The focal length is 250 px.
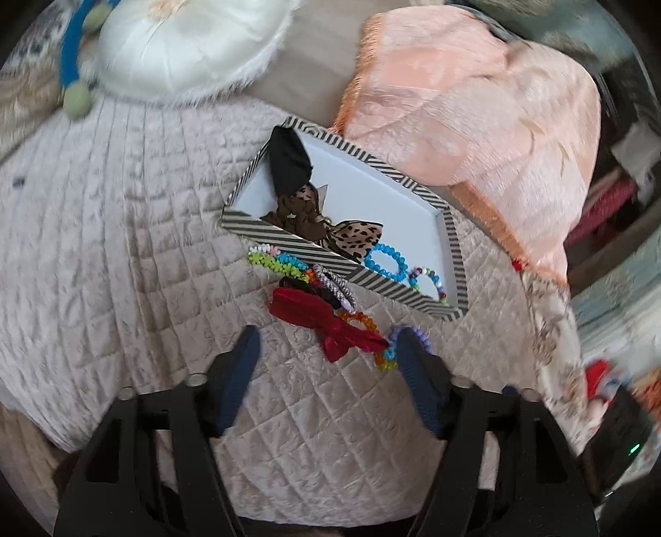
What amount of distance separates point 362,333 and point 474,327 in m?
0.256

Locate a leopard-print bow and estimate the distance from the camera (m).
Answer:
[357,237], 0.269 m

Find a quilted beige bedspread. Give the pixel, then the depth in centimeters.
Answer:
(123, 247), 18.2 centimeters

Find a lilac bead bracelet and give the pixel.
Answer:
(423, 338)

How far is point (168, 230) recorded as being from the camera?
0.217 meters

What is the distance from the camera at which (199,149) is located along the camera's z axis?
0.928ft

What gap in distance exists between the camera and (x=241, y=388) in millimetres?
83

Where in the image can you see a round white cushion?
(186,37)

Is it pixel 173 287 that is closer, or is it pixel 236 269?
pixel 173 287

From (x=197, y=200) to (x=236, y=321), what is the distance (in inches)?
5.69

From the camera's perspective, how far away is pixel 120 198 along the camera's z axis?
19.8 centimetres

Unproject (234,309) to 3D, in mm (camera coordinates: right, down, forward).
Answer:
(-82, 34, 213)

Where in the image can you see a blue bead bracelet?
(386, 260)

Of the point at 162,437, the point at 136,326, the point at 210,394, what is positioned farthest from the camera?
the point at 136,326

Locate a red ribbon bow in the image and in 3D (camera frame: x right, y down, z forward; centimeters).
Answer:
(326, 318), at (-0.1, 3.7, 19.8)

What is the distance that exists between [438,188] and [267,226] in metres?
0.436

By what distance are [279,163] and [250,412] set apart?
261 mm

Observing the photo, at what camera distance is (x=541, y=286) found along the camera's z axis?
23.15 inches

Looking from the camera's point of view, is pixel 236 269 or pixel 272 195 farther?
pixel 272 195

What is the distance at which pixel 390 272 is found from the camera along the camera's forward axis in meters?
0.314

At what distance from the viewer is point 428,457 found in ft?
0.703

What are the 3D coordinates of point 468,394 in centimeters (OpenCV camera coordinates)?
(4.5, 4.0, 6.6)

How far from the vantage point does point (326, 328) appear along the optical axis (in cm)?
21.0
